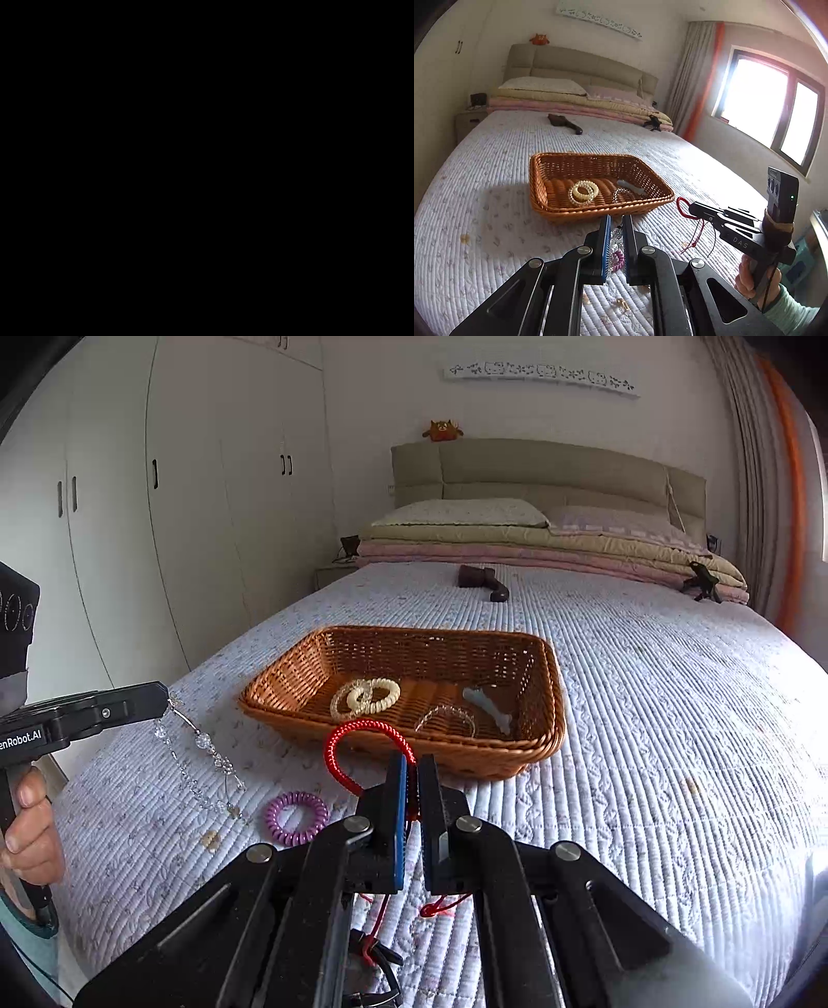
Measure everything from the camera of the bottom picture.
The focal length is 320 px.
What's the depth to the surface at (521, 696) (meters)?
About 0.329 meters.

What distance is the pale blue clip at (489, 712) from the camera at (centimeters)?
About 29.2 centimeters.

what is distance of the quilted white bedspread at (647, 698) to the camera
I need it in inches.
Somewhere near 12.7 inches.

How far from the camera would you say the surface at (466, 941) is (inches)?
I'd estimate 5.4 inches.

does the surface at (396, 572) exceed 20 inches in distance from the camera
yes

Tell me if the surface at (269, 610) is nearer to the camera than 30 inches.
no

